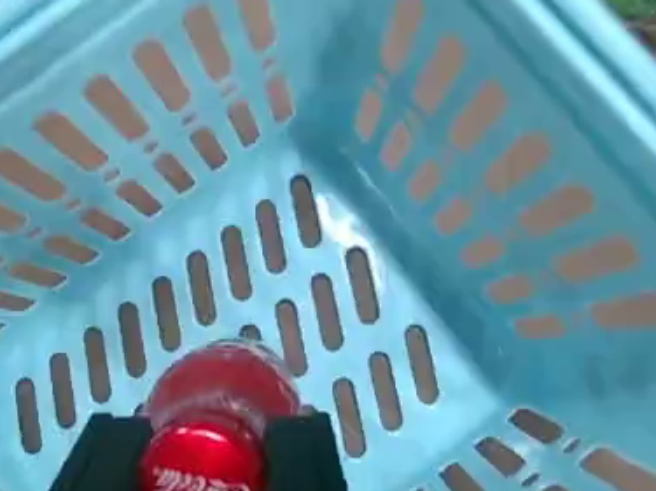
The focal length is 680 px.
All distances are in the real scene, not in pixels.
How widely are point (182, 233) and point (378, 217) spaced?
0.326 feet

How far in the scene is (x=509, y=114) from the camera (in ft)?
0.673

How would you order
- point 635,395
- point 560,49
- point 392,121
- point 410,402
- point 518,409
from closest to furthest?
point 560,49
point 635,395
point 392,121
point 518,409
point 410,402

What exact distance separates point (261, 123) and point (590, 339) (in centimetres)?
16.3

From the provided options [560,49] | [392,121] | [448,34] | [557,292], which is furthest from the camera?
[392,121]

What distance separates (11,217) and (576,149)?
0.187m

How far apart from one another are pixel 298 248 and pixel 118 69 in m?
0.158

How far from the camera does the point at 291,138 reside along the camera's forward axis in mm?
342

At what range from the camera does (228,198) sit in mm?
343

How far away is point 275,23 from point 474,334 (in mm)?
178

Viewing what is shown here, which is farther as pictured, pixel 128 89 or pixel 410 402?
pixel 410 402

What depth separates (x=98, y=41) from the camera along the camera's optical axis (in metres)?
0.187

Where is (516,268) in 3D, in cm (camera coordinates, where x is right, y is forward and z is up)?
(7.2, 27.0, -0.9)

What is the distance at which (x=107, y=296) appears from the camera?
0.337 m

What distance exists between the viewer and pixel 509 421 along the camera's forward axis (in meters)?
0.309

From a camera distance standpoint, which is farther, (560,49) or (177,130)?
(177,130)

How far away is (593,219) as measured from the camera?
8.01 inches

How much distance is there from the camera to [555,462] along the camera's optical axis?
24.9 cm

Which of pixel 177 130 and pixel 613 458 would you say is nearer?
pixel 613 458

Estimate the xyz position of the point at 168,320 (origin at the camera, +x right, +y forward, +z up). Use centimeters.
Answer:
(-8.1, 33.8, -3.8)

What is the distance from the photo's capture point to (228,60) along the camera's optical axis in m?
0.243

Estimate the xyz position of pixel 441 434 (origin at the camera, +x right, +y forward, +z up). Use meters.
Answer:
(0.054, 0.333, -0.090)

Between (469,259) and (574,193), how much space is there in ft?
0.344
